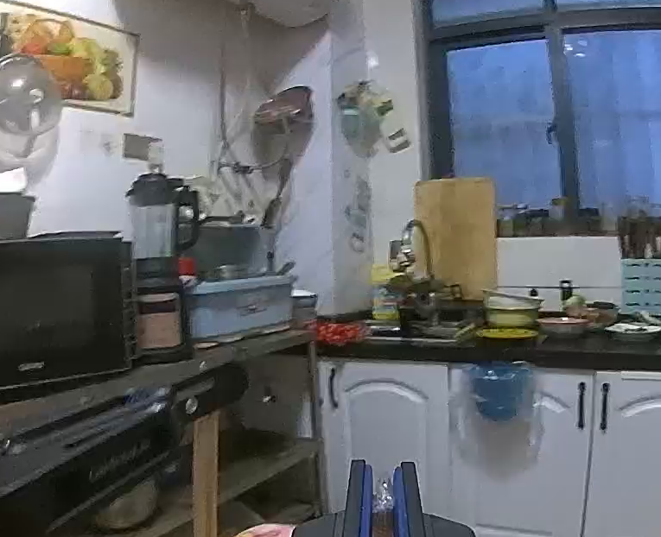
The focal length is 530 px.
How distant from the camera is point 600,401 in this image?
1219 mm

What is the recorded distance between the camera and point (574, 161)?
1876 millimetres

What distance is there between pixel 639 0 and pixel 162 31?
182.9 cm

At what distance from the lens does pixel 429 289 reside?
6.109 ft

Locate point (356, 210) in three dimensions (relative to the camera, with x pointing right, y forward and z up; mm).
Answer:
(100, 2093, 231)

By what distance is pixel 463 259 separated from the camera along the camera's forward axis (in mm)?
1940

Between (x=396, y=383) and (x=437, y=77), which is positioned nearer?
(x=396, y=383)

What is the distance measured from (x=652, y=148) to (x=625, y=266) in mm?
510

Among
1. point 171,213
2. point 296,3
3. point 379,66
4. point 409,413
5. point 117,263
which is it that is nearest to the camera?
point 117,263

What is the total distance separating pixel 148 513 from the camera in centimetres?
106.1

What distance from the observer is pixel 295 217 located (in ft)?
6.614

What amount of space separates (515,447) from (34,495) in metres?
1.435

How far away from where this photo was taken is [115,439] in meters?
0.133

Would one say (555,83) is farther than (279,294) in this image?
Yes

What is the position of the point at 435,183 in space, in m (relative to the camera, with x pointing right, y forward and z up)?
(0.400, 2.029, 0.338)

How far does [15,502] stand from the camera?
0.105 metres

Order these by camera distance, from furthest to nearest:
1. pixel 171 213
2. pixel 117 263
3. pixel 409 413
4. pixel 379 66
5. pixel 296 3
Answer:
pixel 379 66 > pixel 296 3 > pixel 409 413 > pixel 171 213 > pixel 117 263

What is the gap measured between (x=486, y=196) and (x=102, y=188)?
1342 millimetres

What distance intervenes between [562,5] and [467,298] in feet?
4.359

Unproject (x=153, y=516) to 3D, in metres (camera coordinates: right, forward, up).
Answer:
(-0.423, 1.081, -0.555)

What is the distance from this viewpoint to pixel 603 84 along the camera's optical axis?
5.957 feet

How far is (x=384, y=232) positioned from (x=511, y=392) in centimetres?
104.7

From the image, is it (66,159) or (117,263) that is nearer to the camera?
(117,263)
